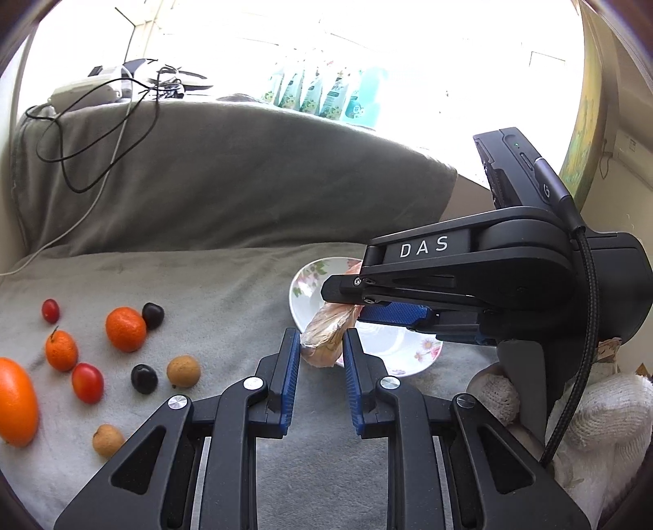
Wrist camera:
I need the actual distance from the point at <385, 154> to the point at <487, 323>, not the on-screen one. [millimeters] About 365 mm
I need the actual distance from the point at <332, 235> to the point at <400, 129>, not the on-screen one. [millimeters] About 1161 mm
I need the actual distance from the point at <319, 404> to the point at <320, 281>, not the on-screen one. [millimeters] About 147 mm
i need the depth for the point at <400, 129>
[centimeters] About 121.8 cm
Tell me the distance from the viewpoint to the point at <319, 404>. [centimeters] About 19.1 cm
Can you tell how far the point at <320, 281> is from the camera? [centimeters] About 29.8 cm
